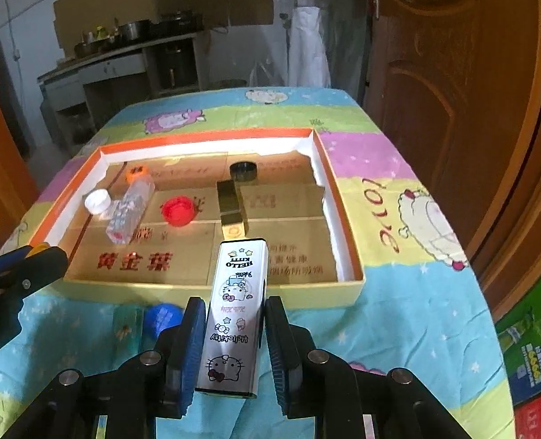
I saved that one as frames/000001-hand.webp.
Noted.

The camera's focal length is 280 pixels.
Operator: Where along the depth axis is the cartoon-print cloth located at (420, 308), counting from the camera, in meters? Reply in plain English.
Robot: It's about 0.190 m away.
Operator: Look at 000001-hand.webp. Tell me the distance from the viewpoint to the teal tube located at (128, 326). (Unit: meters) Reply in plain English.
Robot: Estimated at 0.167 m.
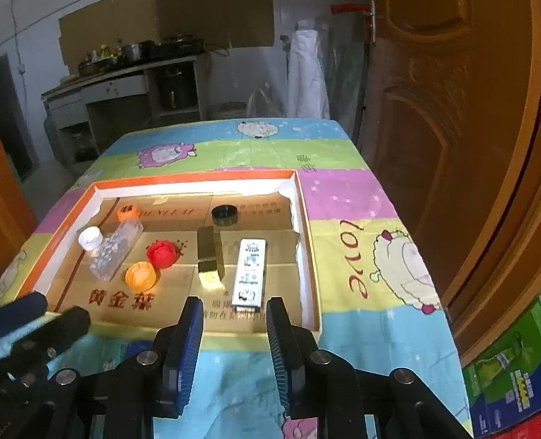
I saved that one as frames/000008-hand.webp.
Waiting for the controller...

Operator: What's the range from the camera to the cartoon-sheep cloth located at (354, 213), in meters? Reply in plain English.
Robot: It's roughly 0.342 m from the lens.
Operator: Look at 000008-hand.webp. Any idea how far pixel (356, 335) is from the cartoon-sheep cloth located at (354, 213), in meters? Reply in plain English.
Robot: roughly 0.169 m
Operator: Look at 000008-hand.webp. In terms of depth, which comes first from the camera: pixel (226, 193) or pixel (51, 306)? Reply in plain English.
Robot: Closer: pixel (51, 306)
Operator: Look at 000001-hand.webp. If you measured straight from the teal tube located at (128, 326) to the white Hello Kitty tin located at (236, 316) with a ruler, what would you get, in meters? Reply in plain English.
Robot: The distance is about 0.106 m.
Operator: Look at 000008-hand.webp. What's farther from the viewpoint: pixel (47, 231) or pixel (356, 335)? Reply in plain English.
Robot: Pixel (47, 231) lies farther out.
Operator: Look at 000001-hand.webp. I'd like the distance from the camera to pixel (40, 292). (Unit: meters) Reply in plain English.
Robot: That's 0.187 m.
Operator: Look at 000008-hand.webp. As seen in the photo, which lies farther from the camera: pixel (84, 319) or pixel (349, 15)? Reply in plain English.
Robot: Pixel (349, 15) is the farther one.
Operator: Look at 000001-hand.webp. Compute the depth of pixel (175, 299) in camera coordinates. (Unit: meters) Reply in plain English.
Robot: Around 0.178 m.
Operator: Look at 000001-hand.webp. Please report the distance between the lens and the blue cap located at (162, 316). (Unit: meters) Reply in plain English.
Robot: Estimated at 0.172 m.
